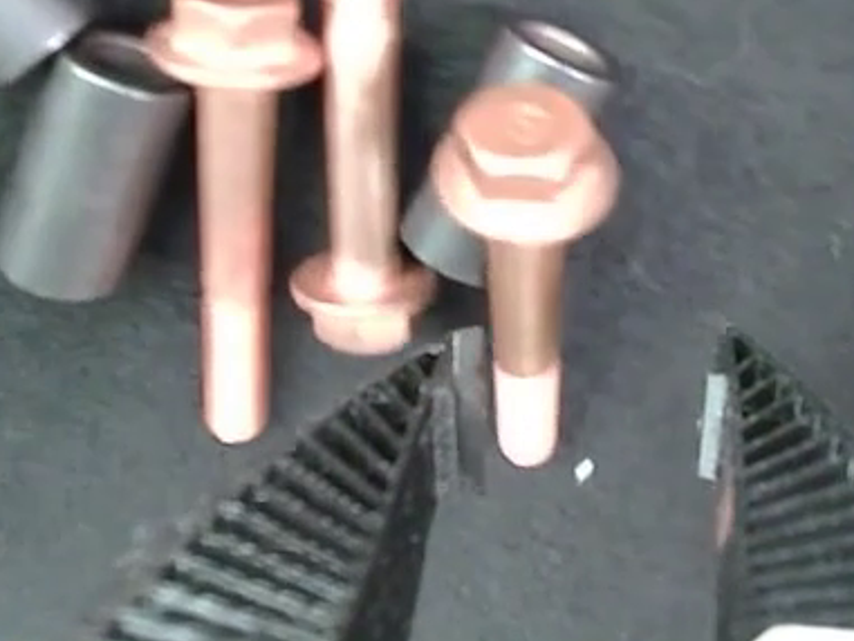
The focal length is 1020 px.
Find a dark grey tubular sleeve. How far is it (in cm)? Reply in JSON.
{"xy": [106, 122], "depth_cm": 12.6}
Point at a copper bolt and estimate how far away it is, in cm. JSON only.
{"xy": [231, 39], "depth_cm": 12.0}
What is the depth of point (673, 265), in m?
0.152
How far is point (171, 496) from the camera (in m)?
0.172
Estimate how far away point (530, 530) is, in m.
0.176
